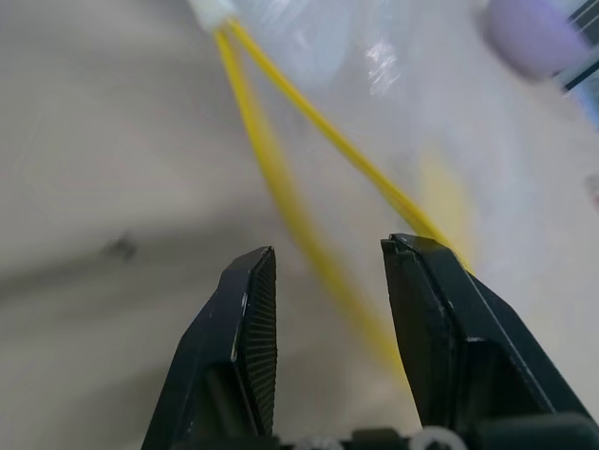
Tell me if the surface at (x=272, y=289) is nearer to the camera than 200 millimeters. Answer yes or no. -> yes
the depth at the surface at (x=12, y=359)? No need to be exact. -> 76 millimeters
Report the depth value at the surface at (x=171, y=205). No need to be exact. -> 111 millimeters
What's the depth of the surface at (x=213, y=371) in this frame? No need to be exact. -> 60 millimeters
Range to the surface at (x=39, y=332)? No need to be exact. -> 80 millimeters
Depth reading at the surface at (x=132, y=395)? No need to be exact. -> 78 millimeters
